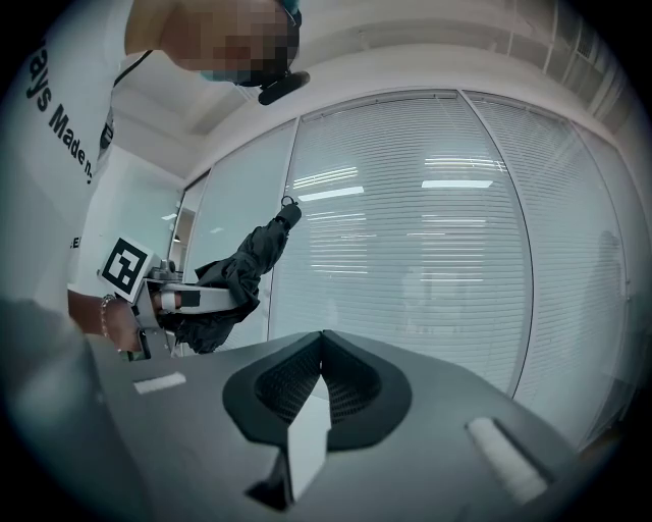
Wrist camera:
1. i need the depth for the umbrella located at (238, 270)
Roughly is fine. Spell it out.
twenty-one centimetres
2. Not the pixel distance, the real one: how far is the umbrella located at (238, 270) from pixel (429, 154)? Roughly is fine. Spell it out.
eighty-three centimetres
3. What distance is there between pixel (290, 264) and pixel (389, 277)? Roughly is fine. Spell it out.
forty-four centimetres
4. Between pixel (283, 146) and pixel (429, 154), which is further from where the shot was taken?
pixel (283, 146)
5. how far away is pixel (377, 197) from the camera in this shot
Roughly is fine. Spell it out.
sixty centimetres
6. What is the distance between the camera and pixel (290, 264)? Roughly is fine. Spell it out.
seventy-one centimetres
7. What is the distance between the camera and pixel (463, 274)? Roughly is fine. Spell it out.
forty-two centimetres
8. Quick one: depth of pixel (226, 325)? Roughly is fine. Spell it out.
nineteen centimetres
